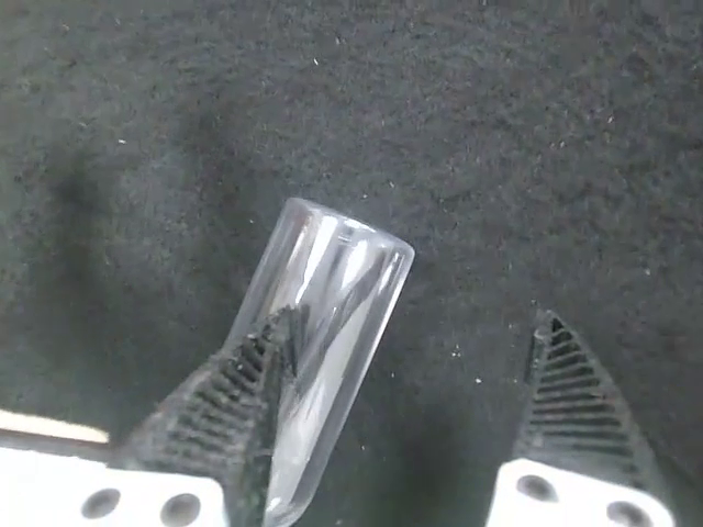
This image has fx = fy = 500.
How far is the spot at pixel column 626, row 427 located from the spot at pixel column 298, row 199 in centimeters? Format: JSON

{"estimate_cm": 11.3}

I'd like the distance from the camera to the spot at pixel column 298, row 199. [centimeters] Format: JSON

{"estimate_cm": 16.4}

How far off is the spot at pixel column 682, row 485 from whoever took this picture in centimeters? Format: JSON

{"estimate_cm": 16.0}

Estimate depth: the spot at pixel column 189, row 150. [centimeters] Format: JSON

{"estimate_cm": 16.7}

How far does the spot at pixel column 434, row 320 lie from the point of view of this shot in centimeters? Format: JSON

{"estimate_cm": 16.3}

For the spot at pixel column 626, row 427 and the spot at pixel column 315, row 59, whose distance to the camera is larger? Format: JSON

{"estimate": "spot at pixel column 315, row 59"}

